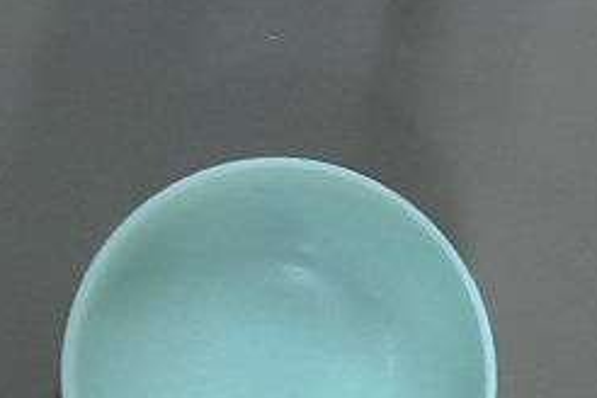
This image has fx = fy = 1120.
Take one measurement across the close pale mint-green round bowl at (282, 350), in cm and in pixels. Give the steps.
Physical span ≈ 13.5 cm
Opposite edges: (61, 377), (496, 377)
Apparent span = 496 - 61 = 435 px
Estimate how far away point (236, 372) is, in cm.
39.9
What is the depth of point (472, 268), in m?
0.413
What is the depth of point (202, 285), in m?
0.399
